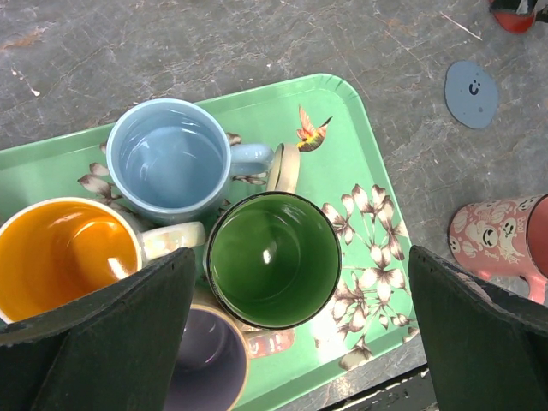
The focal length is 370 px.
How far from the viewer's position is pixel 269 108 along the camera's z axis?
1.309 feet

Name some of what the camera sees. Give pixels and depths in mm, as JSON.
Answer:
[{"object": "green mug", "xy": [274, 258], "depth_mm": 375}, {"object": "tray", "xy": [338, 95], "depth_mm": 414}, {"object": "light blue mug", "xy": [164, 157], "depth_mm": 369}]

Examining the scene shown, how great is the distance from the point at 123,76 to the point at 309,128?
0.194 metres

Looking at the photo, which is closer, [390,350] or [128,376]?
[128,376]

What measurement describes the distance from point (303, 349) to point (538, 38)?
0.528m

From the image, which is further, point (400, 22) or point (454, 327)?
point (400, 22)

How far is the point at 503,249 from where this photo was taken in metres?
0.347

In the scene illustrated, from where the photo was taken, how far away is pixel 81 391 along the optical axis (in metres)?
0.076

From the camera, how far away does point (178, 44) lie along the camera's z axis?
0.390 metres

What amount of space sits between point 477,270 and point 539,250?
0.066 m

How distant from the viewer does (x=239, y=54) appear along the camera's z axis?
1.318ft

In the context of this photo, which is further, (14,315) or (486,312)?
(14,315)

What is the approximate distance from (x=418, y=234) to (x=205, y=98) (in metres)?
0.284

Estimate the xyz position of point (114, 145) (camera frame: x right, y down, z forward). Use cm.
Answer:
(-11.9, -4.5, 28.8)

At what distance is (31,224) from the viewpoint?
0.251m

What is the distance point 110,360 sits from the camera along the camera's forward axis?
0.086 m

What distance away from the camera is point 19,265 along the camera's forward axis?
259 millimetres

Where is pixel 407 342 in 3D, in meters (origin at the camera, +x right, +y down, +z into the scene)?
(0.153, 0.157, 0.410)
